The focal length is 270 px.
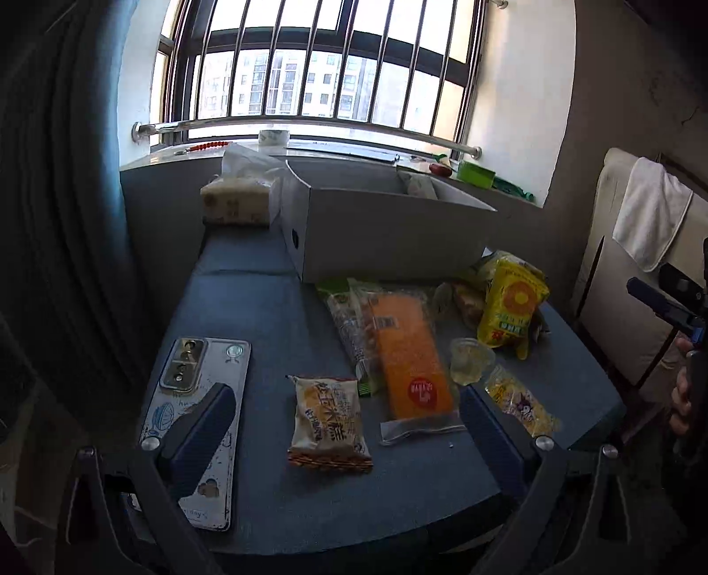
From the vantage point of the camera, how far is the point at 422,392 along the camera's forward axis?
0.205 meters

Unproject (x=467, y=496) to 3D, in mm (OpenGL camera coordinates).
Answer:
(87, -139, -149)

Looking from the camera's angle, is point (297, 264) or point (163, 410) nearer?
point (163, 410)

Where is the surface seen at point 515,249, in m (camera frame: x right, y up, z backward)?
(0.535, 0.185, -0.742)

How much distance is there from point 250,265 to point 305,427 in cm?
24.9

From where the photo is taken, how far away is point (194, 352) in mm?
206

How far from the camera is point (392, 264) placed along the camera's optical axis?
353 millimetres

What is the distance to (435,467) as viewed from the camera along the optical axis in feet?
0.555

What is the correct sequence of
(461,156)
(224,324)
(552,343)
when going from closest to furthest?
1. (224,324)
2. (552,343)
3. (461,156)

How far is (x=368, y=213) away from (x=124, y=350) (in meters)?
0.659

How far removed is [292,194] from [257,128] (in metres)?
0.767

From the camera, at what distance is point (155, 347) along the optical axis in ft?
1.895

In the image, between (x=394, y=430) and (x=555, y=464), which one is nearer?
(x=555, y=464)

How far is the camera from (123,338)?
0.486 m

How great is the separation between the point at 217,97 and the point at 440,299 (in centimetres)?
101.0

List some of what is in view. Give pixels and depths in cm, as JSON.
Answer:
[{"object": "blue table", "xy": [275, 310], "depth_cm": 28.3}, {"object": "orange packet", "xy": [412, 358], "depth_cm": 22.4}, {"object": "jelly cup", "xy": [471, 361], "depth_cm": 23.2}, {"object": "yellow bag", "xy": [513, 305], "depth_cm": 28.3}, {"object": "white box", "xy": [390, 230], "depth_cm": 31.9}, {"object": "beige cake packet", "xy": [328, 425], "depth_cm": 16.9}]

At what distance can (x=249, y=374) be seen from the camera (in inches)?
8.43

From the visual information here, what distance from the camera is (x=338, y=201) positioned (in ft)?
0.907
